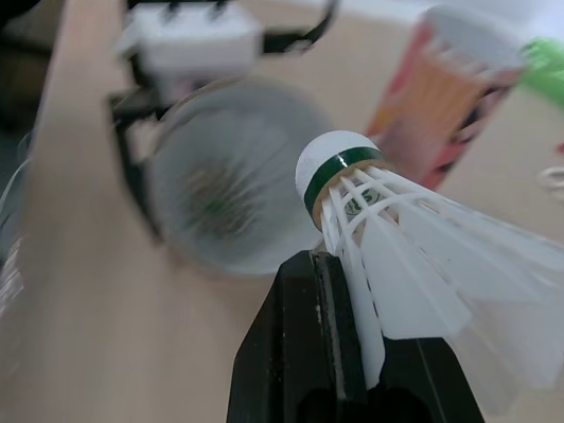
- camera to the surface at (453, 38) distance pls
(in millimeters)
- roughly 260 millimeters
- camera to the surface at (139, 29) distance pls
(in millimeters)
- roughly 187 millimeters
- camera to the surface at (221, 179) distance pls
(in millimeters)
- roughly 192 millimeters
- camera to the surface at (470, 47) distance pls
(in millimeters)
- roughly 258 millimeters
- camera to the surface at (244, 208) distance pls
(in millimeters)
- roughly 194 millimeters
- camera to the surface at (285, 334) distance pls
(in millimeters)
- roughly 61 millimeters
